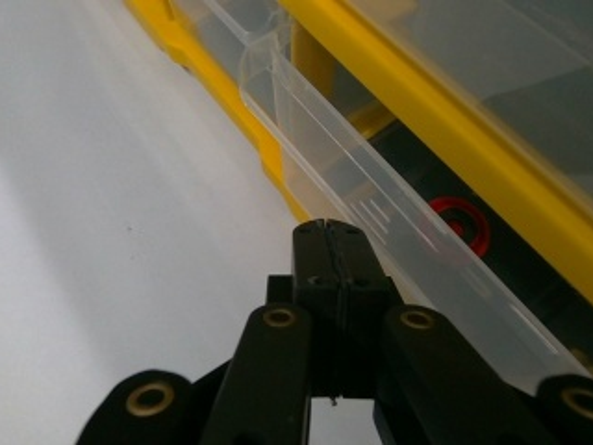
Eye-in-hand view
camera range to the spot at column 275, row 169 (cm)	18.8
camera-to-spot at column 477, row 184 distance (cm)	8.5
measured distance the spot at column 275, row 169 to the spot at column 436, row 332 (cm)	13.1
